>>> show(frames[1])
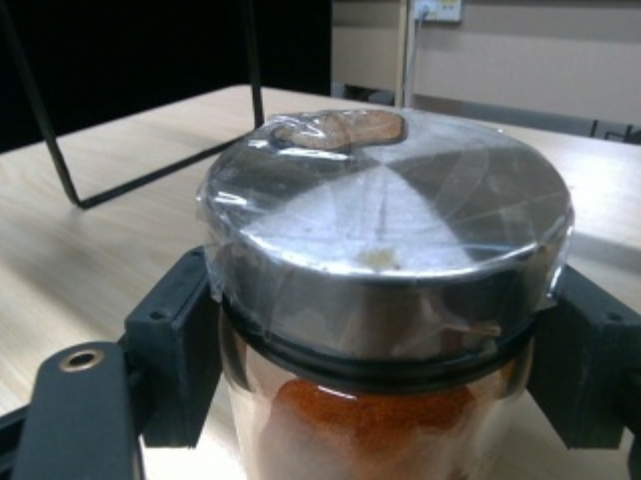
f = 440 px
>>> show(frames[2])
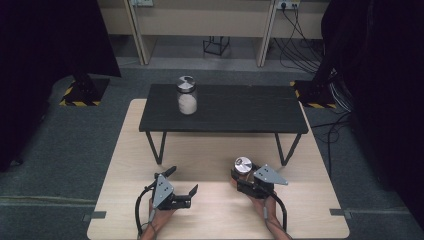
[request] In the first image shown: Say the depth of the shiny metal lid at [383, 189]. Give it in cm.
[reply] It's 7.5 centimeters away.
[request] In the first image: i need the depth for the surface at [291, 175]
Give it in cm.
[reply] Depth: 7.8 centimeters.
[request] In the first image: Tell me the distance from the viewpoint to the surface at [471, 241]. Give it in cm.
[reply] 6.4 centimeters from the camera.
